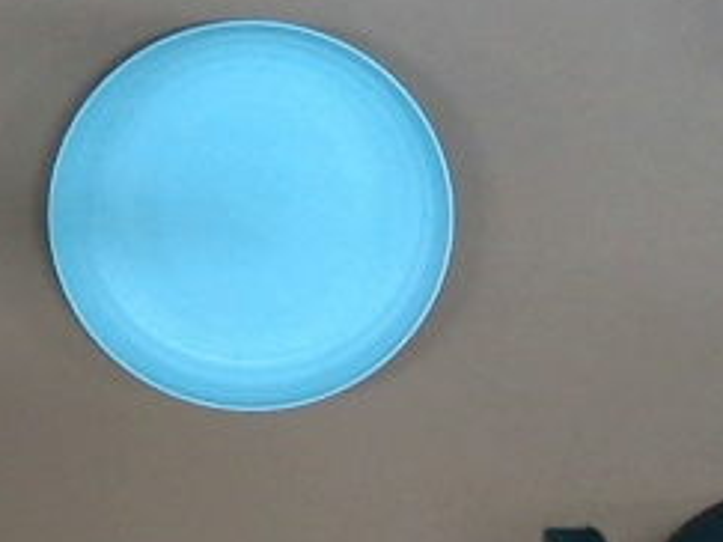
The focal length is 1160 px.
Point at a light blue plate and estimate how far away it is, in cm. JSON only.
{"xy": [254, 198], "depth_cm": 58.9}
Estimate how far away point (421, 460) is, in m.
0.621
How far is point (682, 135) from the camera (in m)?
0.587
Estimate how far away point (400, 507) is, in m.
0.627
